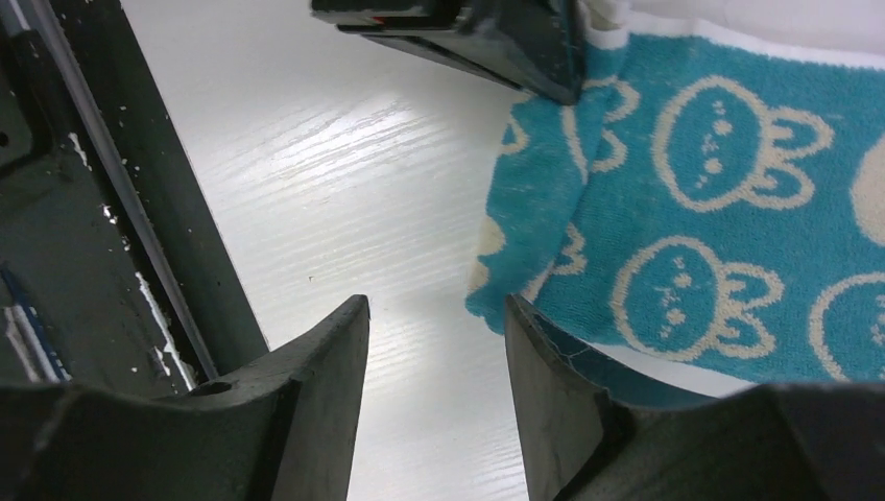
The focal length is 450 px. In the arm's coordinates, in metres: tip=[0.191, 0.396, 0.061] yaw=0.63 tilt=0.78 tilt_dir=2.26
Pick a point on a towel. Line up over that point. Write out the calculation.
Towel: pixel (684, 232)
Going straight down, the gripper lands at: (442, 276)
Error right in the picture ≈ 0.098 m
Error up in the picture ≈ 0.022 m
Picture right, in the arm's axes = (cos(yaw), sin(yaw)) = (cos(0.63), sin(0.63)) = (0.808, 0.589)
Picture up, in the arm's axes = (-sin(yaw), cos(yaw)) = (-0.589, 0.808)
Move = error right · picture right + error up · picture up = 0.098 · (0.808, 0.589) + 0.022 · (-0.589, 0.808) = (0.066, 0.075) m
New position = tip + move = (0.191, 0.396) + (0.066, 0.075) = (0.257, 0.471) m
Distance to move = √(0.066² + 0.075²) = 0.100 m
Lined up to begin with (within 0.02 m)? 0.100 ≥ 0.02, so no
